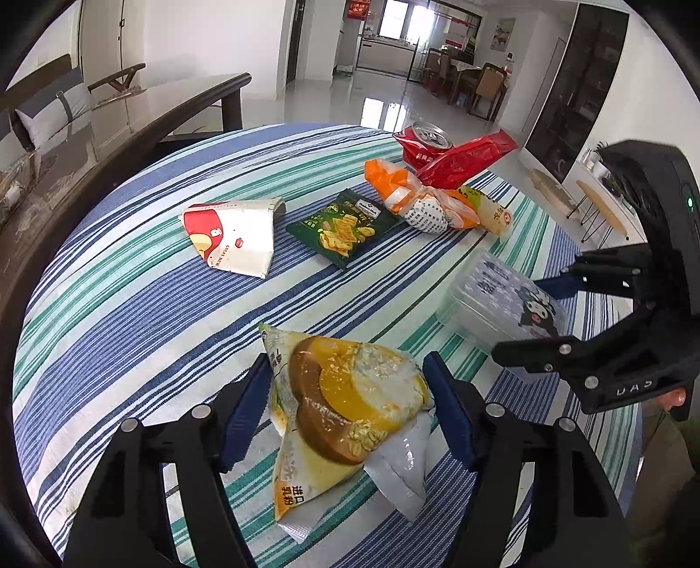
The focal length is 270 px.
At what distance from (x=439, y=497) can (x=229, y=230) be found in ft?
0.696

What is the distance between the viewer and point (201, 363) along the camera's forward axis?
0.427 ft

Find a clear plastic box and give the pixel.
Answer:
(495, 289)

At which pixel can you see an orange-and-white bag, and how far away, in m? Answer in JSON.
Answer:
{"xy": [420, 201], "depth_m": 0.202}

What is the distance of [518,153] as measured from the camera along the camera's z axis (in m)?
2.216

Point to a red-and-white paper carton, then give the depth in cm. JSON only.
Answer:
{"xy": [236, 236], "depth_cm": 17.5}

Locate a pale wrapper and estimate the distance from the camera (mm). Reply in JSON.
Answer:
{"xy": [490, 210], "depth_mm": 222}

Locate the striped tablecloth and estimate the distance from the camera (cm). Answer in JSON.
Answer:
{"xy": [131, 306], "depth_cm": 13.9}

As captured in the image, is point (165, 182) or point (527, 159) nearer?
point (165, 182)

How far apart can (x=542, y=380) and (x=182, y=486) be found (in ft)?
0.708

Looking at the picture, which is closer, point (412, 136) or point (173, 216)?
point (173, 216)

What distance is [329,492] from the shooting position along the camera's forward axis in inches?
2.87

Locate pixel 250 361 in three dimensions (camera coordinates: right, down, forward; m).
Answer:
(-0.054, 0.037, 0.137)

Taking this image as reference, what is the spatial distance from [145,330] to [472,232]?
0.286 m

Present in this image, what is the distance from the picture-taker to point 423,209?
20.1 cm

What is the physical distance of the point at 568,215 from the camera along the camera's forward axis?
4.846ft

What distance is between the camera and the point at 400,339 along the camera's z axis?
0.526ft

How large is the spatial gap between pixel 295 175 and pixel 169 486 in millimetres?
280

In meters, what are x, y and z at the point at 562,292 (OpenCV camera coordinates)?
(0.158, -0.001, 0.153)

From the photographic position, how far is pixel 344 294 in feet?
0.572

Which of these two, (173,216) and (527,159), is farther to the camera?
(527,159)

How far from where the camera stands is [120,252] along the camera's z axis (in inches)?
6.42

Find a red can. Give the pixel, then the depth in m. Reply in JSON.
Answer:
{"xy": [427, 140], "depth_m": 0.267}
